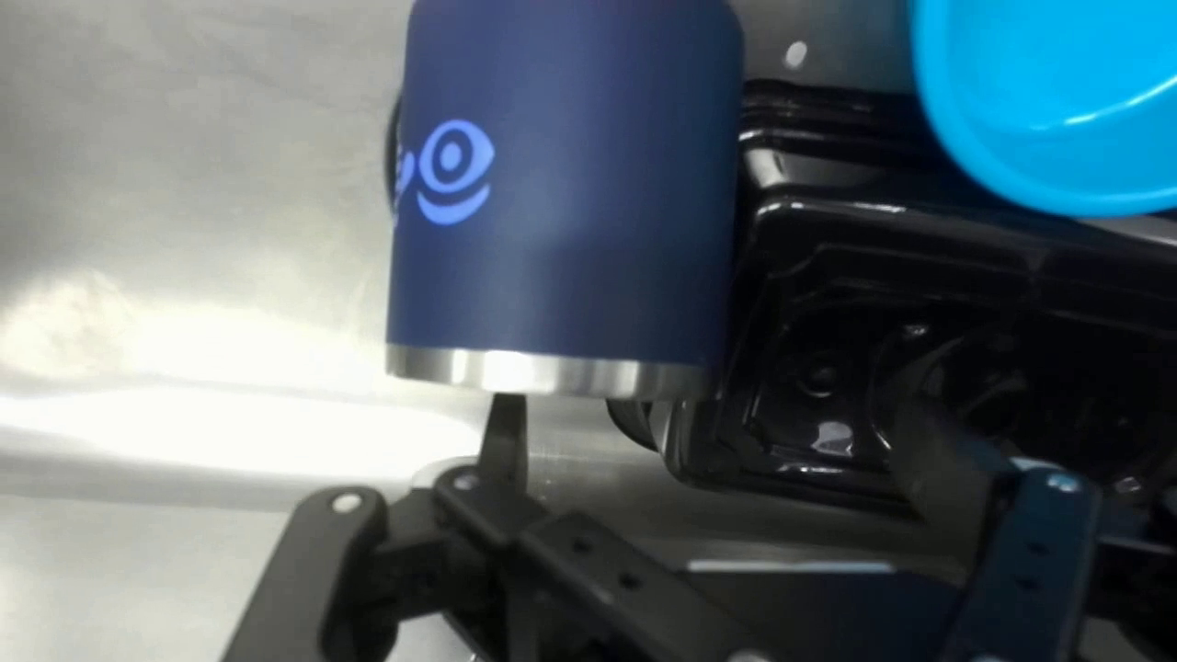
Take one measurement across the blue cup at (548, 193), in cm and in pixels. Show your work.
Actual size ≈ 8.3 cm
Opposite edges: (391, 186), (735, 202)
Apparent size = √((735 - 391)² + (202 - 186)²) = 344 px
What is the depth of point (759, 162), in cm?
19.8
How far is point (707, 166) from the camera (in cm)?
15.3
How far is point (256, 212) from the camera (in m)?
0.230
